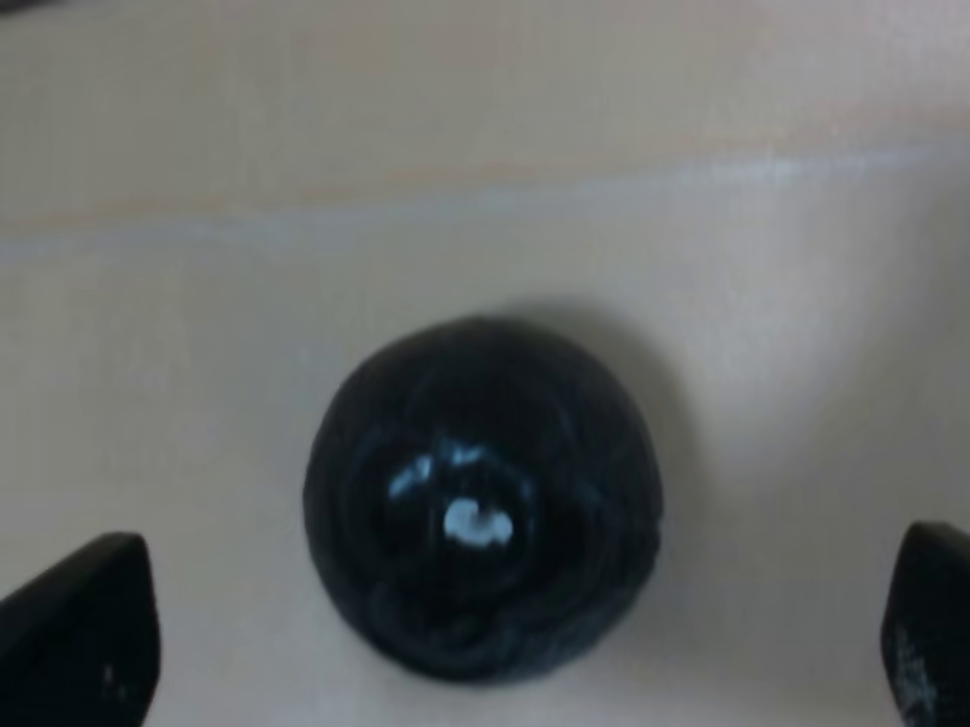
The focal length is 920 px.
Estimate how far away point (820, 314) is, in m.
0.190
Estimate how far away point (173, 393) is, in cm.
19.9
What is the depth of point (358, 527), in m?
0.140
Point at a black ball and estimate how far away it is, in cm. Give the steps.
Location: (482, 500)
Opposite edges: (425, 332), (539, 671)
Span in the image = √((539 - 425)² + (671 - 332)²) = 358 px
Actual span ≈ 5.6 cm
Distance from the camera = focal length · actual span / span in the image = 920 · 5.6 / 358 = 14.4 cm
